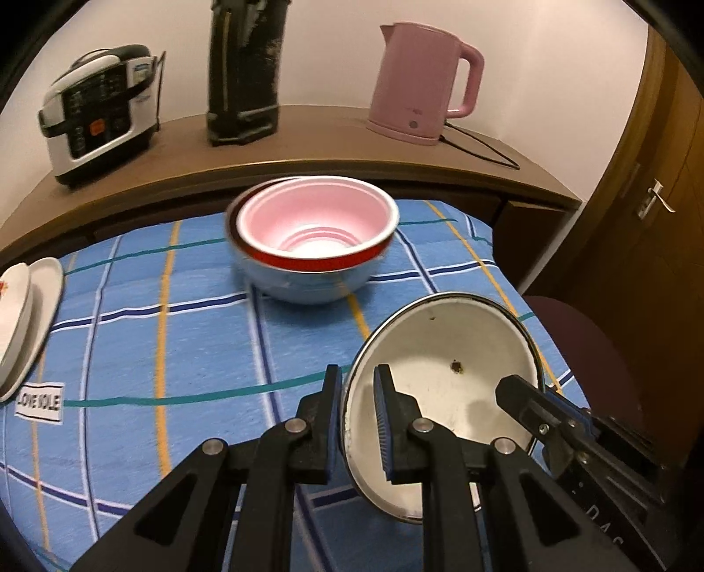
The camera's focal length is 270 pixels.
From the camera's viewpoint, is the light blue bowl at column 304, row 286 closer in than the wooden counter at column 307, row 141? Reply YES or NO.
YES.
From the camera's viewpoint, is the point at column 230, row 350 closer in than the white enamel bowl at column 445, row 352? Reply YES or NO.
NO.
From the camera's viewpoint, is the red-rimmed pink bowl at column 315, row 224 closer in than the point at column 133, row 341? Reply YES or NO.
NO.
From the camera's viewpoint, is the blue checked tablecloth at column 175, row 334 closer in than the pink kettle at column 422, row 83? Reply YES or NO.
YES.
From the camera's viewpoint, is the point at column 446, row 140 closer in than the point at column 220, row 391? Reply YES or NO.
NO.
From the camera's viewpoint, is the point at column 199, row 338 closer in than the point at column 441, row 462? Reply YES or NO.
NO.
Give me the direct distance from the point at column 133, row 341 to the white enamel bowl at column 445, row 352.
About 22.4 centimetres.
